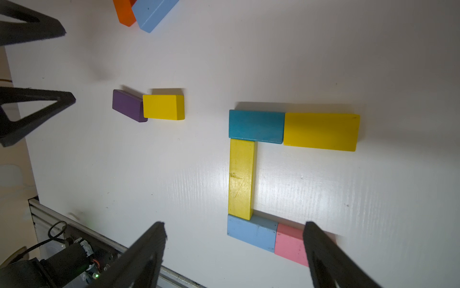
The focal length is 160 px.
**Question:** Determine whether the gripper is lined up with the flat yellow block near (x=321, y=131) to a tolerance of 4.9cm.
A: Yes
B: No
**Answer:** B

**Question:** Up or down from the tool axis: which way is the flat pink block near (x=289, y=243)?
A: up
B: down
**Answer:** B

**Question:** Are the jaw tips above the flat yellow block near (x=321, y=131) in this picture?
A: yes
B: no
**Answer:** B

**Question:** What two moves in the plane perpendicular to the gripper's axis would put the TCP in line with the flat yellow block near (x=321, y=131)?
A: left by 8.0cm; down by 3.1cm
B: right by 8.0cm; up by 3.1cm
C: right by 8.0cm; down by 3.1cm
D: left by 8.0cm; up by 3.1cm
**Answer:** B

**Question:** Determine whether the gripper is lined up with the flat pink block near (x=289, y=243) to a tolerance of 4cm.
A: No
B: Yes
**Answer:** A

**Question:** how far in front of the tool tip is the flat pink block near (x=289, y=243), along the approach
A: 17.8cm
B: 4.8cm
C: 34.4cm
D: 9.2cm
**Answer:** B

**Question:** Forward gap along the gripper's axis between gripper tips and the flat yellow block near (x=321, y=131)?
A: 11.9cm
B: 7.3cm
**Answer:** B

